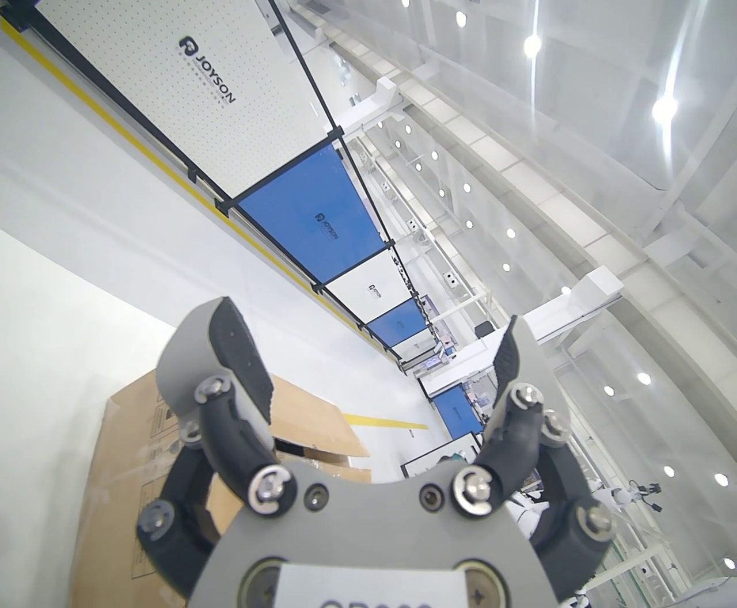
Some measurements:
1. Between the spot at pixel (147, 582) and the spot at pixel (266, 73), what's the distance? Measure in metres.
About 2.305 metres
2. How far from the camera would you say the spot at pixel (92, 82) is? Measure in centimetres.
About 139.0 centimetres
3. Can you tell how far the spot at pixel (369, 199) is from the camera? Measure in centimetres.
About 272.9 centimetres
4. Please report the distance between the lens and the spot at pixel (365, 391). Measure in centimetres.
About 318.9 centimetres
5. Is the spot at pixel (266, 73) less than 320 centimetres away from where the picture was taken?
Yes
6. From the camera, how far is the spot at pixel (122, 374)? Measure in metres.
About 0.358 metres
